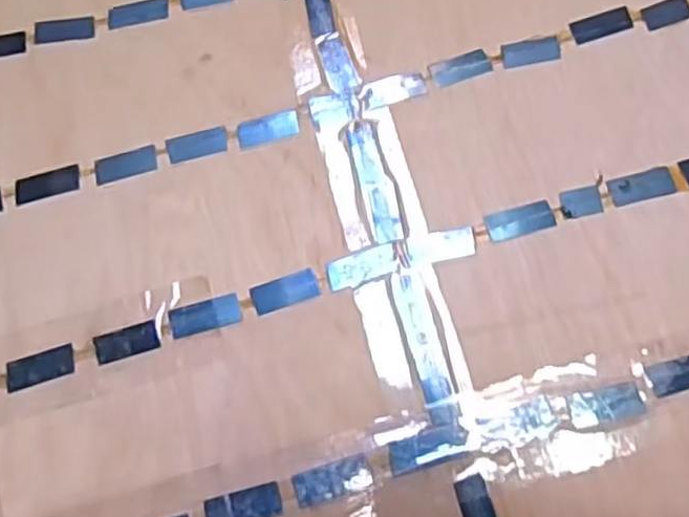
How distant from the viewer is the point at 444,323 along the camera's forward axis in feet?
1.380

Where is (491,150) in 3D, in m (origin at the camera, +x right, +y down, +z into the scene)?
(0.088, -0.065, 0.437)

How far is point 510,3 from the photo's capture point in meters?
0.456

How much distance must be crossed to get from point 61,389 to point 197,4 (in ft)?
0.795

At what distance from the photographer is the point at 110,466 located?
417 millimetres

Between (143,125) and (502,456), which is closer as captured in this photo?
(502,456)

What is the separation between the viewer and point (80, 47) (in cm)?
46.4

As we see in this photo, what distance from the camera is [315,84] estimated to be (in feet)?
1.480

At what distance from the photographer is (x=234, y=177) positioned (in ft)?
1.455

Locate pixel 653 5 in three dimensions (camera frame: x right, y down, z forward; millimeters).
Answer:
(198, -161, 449)

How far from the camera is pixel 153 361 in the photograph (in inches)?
16.80

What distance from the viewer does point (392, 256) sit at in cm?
42.8

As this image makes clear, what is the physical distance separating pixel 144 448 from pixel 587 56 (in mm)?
338

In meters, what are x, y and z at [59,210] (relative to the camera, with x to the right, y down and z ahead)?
(-0.167, -0.031, 0.445)

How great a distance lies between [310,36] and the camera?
45.7cm

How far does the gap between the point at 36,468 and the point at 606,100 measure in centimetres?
37.7

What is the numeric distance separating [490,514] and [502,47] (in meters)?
0.262

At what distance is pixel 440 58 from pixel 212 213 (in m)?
0.169

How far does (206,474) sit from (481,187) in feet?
0.702
